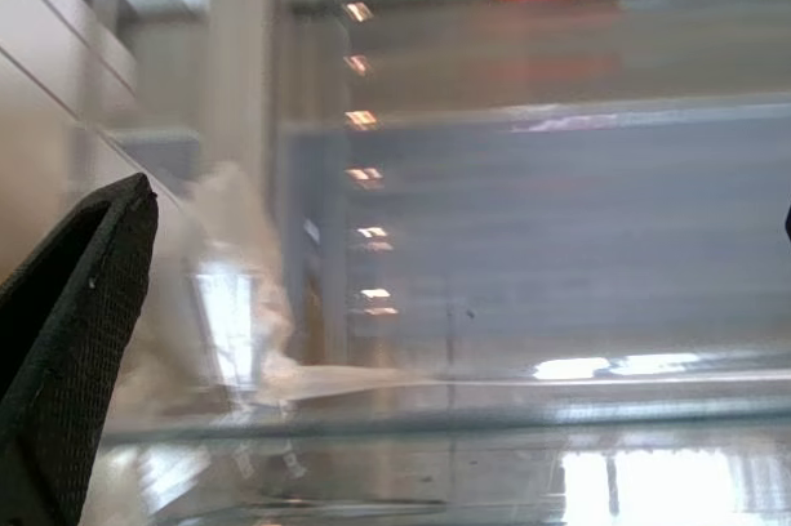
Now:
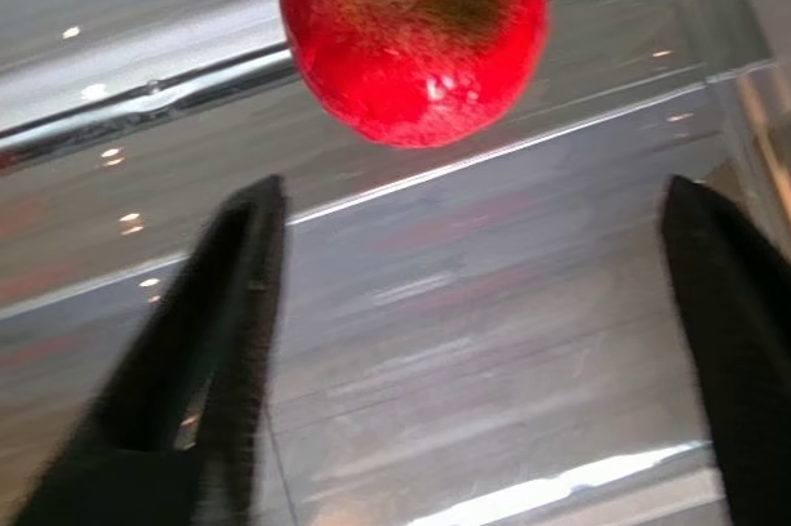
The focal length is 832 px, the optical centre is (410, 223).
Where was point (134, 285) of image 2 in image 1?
[692, 110]
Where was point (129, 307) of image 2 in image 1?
[682, 128]
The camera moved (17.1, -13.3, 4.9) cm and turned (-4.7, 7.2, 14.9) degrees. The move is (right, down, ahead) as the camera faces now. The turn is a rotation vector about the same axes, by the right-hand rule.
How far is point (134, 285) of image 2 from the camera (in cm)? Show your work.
In image 1: (692, 110)
Lens distortion: small
With the camera's turn undone = (692, 110) rotated by (4.7, -7.2, -14.9) degrees = (538, -10)
Parallax in x = 538 − 134 = 404 px
Pixels from centre = 538 − 410 = 128 px
Depth = (focal length × move right − pixels from centre × move ahead) / parallax = (832 × 17.1 − 128 × 4.9) / 404 = (14227.2 − 627.2) / 404 = 13600 / 404 = 33.7 cm
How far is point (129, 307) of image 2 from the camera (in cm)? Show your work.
In image 1: (682, 128)
Lens distortion: small
With the camera's turn undone = (682, 128) rotated by (4.7, -7.2, -14.9) degrees = (533, 10)
Parallax in x = 533 − 129 = 404 px
Pixels from centre = 533 − 410 = 123 px
Depth = (focal length × move right − pixels from centre × move ahead) / parallax = (832 × 17.1 − 123 × 4.9) / 404 = (14227.2 − 602.7) / 404 = 13624.5 / 404 = 33.7 cm
